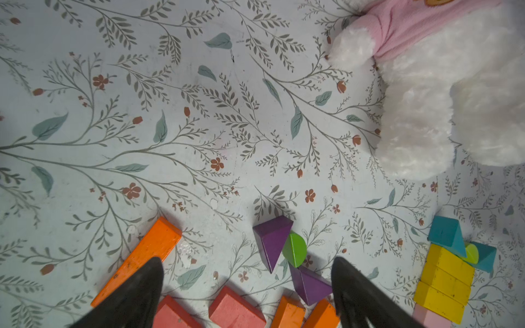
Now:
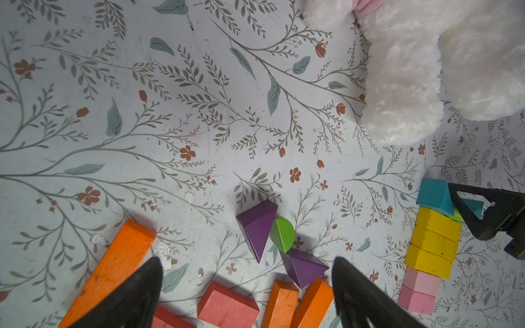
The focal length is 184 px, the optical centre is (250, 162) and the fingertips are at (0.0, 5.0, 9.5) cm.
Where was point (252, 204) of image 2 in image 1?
[269, 218]
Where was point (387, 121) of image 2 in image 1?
[400, 156]
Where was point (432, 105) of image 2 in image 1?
[443, 146]
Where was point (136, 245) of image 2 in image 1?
[166, 239]
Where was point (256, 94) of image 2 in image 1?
[281, 120]
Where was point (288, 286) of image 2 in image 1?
[295, 303]
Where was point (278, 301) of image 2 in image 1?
[285, 316]
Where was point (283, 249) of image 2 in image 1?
[294, 264]
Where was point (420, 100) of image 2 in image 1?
[432, 141]
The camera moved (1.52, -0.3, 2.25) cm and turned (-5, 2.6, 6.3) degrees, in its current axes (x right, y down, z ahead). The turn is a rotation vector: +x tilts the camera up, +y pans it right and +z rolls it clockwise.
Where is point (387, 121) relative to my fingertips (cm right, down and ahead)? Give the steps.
In image 1: (400, 156)
Lens distortion: small
Without the rotation = (400, 156) rotated by (5, -2.6, -6.3) degrees = (386, 125)
Shift in y = 125 − 121 = 4 px, too small to triangulate
Depth by eye ≈ 18.4 cm
Right of the camera ≈ 13.8 cm
Down from the camera ≈ -3.8 cm
From the fingertips = (right, down, depth) − fingertips = (13.8, -3.8, 18.4) − (0.0, 5.0, 9.5) = (13.8, -8.8, 8.9) cm
Would closing now pinch that exact spot? no
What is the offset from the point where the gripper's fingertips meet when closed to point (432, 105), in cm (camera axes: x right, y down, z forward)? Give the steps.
In image 1: (443, 146)
Lens distortion: small
Without the rotation = (443, 146) rotated by (5, -2.6, -6.3) degrees = (425, 111)
Shift in x = 425 − 432 = -7 px, too small to triangulate
Depth by eye ≈ 17.7 cm
Right of the camera ≈ 17.7 cm
Down from the camera ≈ -5.2 cm
From the fingertips = (right, down, depth) − fingertips = (17.7, -5.2, 17.7) − (0.0, 5.0, 9.5) = (17.7, -10.2, 8.2) cm
Would closing now pinch that exact spot? no
